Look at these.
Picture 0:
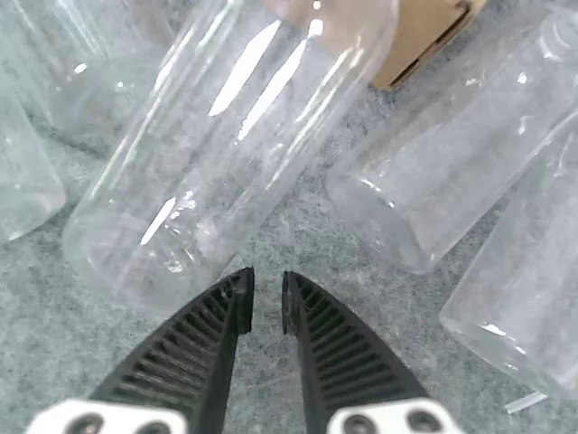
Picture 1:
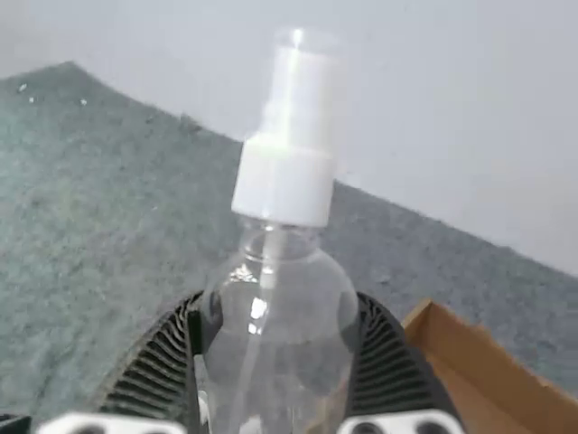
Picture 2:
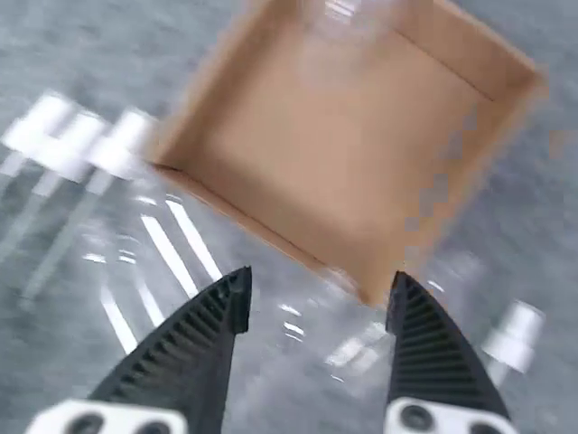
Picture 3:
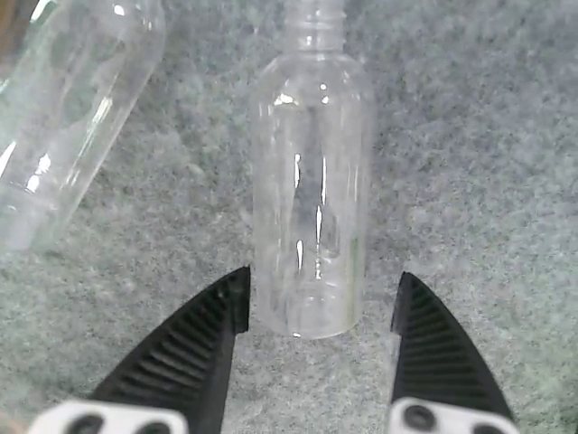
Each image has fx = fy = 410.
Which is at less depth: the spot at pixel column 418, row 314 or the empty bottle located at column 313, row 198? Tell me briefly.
The nearer one is the spot at pixel column 418, row 314.
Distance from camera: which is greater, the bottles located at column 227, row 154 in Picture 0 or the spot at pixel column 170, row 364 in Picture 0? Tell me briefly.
I'd go with the bottles located at column 227, row 154 in Picture 0.
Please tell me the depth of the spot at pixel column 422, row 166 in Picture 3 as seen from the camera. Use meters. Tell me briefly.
Maybe 0.168 m.
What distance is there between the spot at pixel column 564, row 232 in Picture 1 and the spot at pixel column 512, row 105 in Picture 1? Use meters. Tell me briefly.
0.168 m
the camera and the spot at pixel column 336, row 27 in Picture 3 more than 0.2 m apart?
No
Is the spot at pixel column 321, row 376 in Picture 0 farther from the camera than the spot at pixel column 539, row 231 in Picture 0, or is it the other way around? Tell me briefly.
The spot at pixel column 539, row 231 in Picture 0 is deeper.
